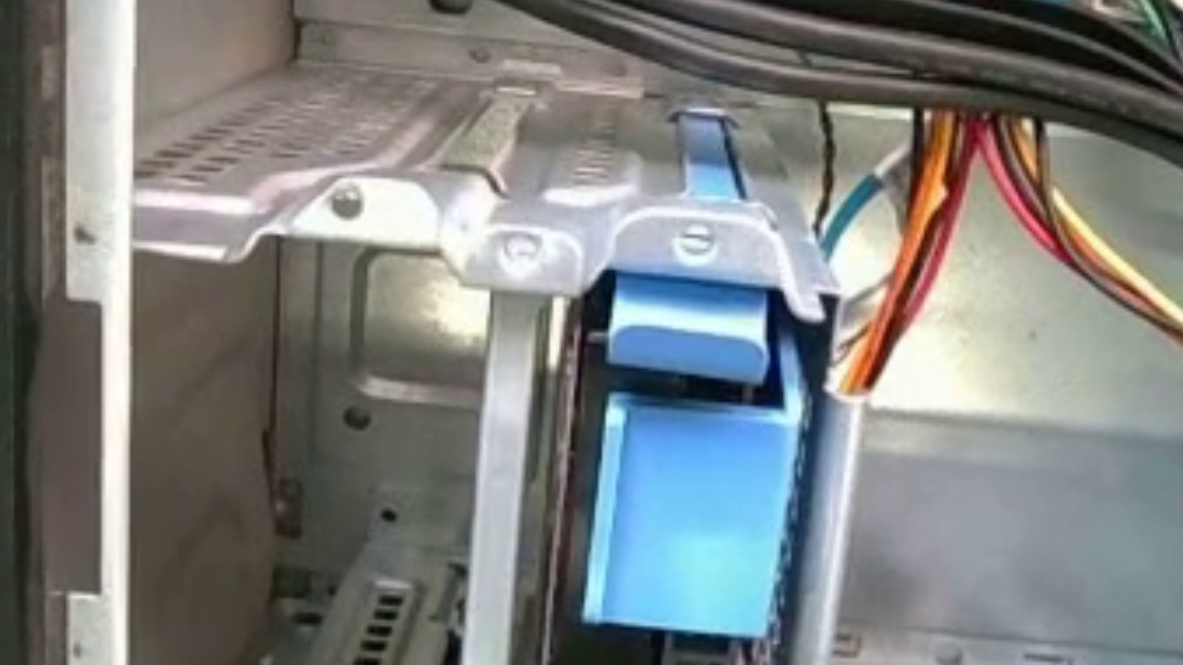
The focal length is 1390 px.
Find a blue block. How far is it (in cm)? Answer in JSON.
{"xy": [698, 477], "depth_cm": 15.0}
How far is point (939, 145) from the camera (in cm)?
22.4
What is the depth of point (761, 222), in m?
0.143
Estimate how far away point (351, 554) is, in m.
0.319
